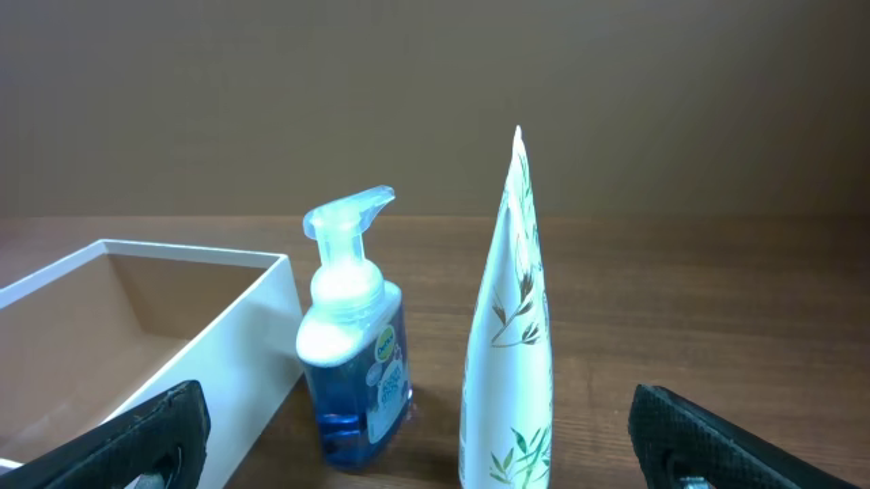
Operator: Depth reading at the bottle near (351, 345)?
Robot: 0.242 meters.
Operator: What is the forward (approach-axis) distance from the jaw tips to the box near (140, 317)?
Robot: 0.265 meters.
Operator: Left/right offset of the bottle near (351, 345) with respect to the end effector?
Robot: 0.044 meters to the left.
Operator: Looking at the image, how far left or right of the fingertips is the box?
Robot: 0.270 meters to the left.
